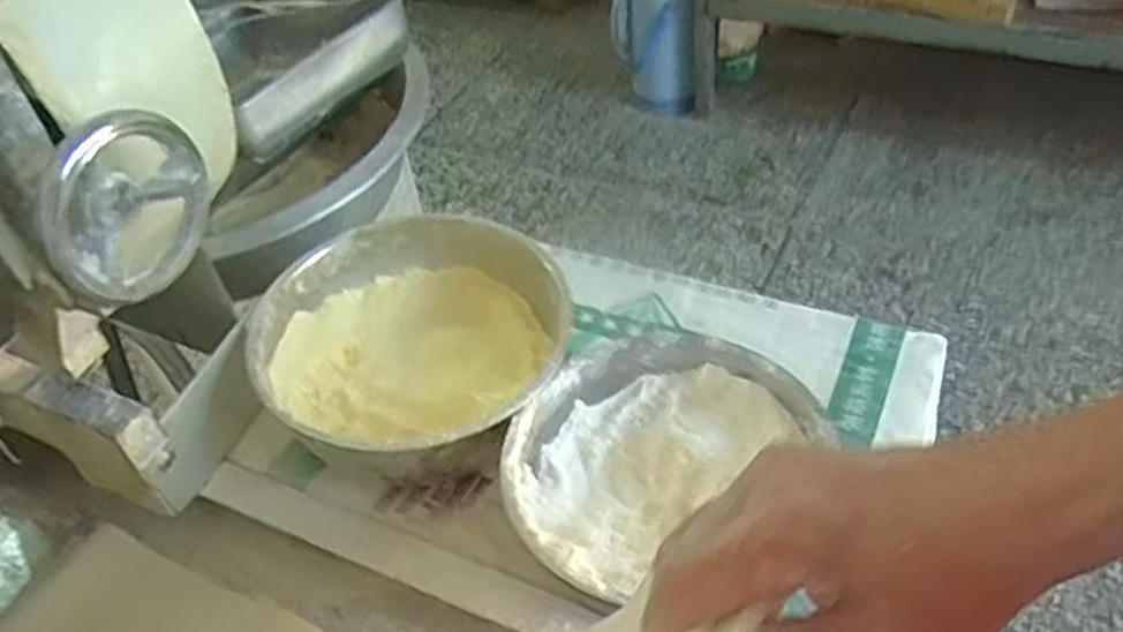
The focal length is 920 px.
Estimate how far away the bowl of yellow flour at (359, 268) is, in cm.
75.3
